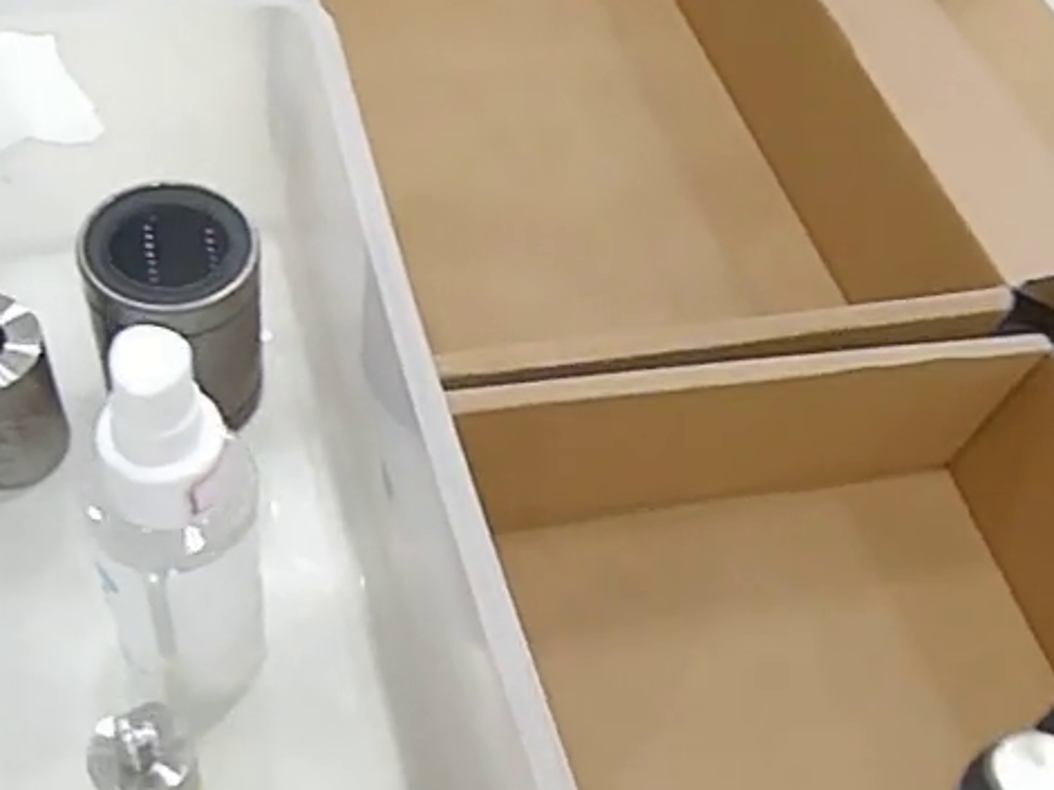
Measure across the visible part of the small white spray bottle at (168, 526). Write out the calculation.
Actual size ~ 3.5 cm
Edge pixels: (93, 529), (256, 523)
Size in pixels = sqrt((256 - 93)**2 + (529 - 523)**2) = 163 px
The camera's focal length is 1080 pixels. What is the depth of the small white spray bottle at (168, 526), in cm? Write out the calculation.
Distance = focal length * actual size / size in pixels = 1080 * 3.5 / 163 = 23.2 cm
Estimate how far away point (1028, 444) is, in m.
0.362
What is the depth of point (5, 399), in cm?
30.5
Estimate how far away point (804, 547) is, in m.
0.371
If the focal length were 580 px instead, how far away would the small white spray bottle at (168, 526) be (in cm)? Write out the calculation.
Distance = focal length * actual size / size in pixels = 580 * 3.5 / 163 = 12.5 cm
